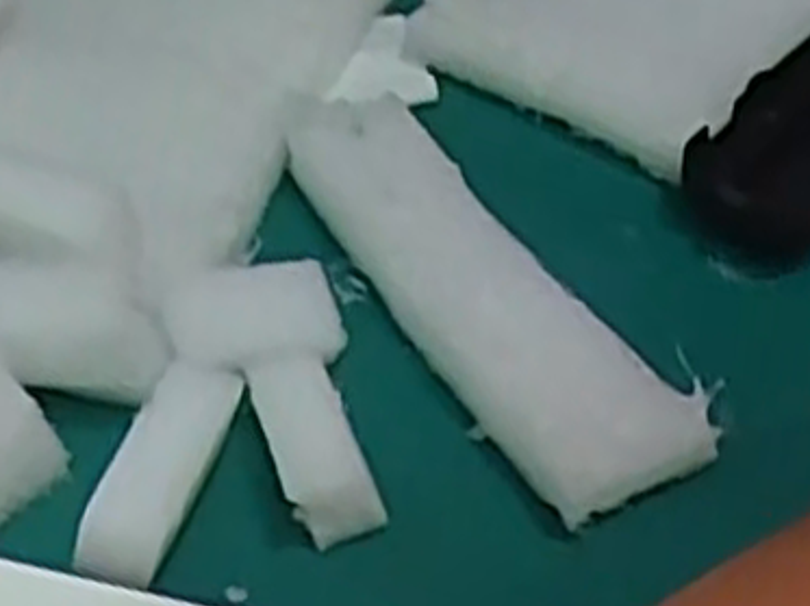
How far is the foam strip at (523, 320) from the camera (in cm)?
47.4
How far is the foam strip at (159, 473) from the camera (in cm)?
41.0
